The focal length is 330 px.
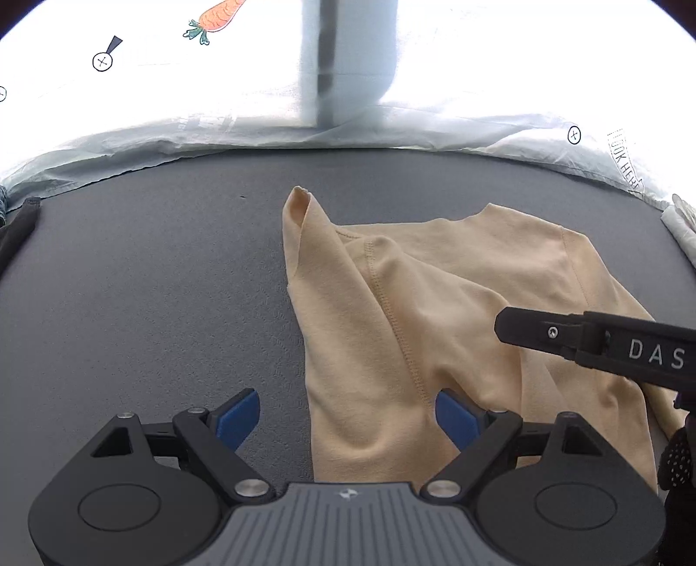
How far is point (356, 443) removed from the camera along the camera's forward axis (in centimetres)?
14.8

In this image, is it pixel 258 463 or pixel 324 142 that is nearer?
pixel 258 463

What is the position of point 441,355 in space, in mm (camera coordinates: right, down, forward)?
(48, 19, 160)

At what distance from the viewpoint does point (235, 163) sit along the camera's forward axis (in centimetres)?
28.4

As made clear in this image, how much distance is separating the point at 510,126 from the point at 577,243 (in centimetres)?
16.6

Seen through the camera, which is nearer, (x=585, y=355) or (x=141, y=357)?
(x=585, y=355)

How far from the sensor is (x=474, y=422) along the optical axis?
0.340 feet

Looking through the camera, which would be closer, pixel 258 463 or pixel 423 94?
pixel 258 463

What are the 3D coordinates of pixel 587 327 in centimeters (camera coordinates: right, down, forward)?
(9.7, 0.4, 10.5)

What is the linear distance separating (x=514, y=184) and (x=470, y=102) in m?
0.104

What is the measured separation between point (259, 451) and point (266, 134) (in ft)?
0.964

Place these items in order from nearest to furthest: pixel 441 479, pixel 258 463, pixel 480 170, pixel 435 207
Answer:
1. pixel 441 479
2. pixel 258 463
3. pixel 435 207
4. pixel 480 170

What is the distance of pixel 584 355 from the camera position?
0.350ft

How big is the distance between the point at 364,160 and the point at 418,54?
125 millimetres

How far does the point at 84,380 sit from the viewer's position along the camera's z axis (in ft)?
0.553

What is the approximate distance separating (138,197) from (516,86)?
0.416 metres

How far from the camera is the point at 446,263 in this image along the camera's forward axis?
0.746 ft

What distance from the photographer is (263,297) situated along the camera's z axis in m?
0.209

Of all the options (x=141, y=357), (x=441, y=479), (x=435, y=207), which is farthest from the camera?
(x=435, y=207)

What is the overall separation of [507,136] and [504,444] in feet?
1.206

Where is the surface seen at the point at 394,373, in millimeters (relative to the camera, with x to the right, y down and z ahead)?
(24, 29, 163)

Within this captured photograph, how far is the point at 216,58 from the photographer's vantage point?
0.720ft

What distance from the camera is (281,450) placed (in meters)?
0.162
